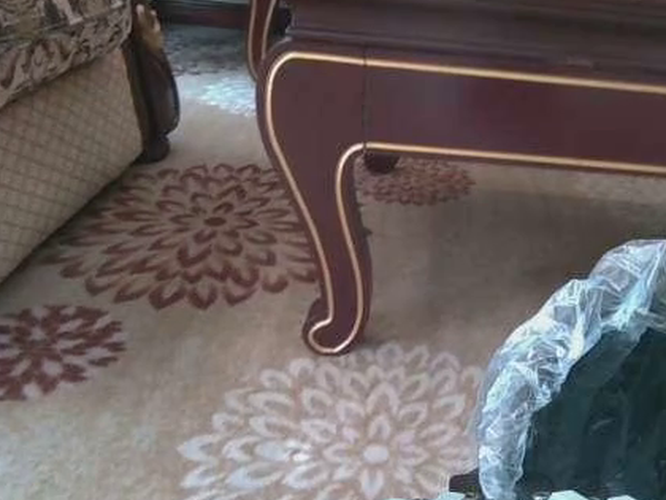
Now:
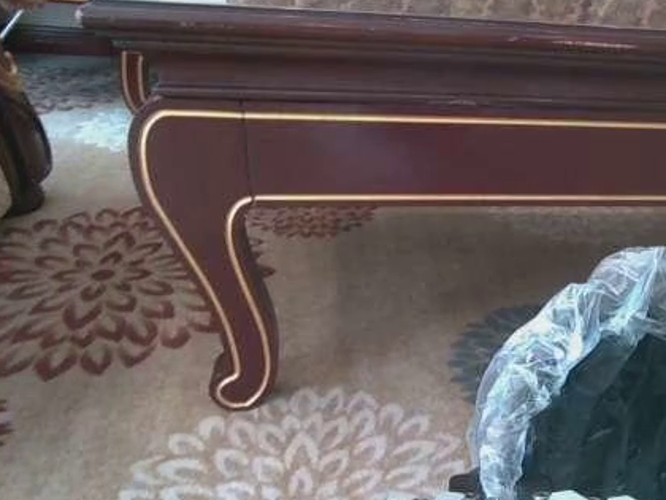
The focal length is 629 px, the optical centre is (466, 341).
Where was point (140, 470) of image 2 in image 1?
[233, 398]
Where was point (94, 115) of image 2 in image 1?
[219, 80]
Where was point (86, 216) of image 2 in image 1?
[204, 169]
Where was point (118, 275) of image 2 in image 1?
[228, 223]
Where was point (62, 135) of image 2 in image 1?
[189, 96]
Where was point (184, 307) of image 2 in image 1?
[285, 257]
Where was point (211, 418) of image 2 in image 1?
[301, 359]
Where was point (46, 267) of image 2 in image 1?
[166, 210]
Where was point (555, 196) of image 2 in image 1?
[663, 167]
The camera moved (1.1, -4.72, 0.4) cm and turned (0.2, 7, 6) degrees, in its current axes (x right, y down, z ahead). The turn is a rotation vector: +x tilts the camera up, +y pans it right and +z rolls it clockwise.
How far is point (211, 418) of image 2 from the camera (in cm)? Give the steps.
Match in image 1: (301, 359)
Lens distortion: small
With the camera's turn undone = (301, 359) rotated by (-0.2, -7, -6) degrees = (219, 384)
Disparity in y = 384 - 418 = -34 px
Pixels from centre = 384 - 341 = 43 px
Depth = (focal length * move down - pixels from centre * move ahead) / disparity = (629 * (-4.72) - 43 * 0.4) / (-34) = (-2968.88 - 17.2) / (-34) = -2986.08 / (-34) = 87.8 cm
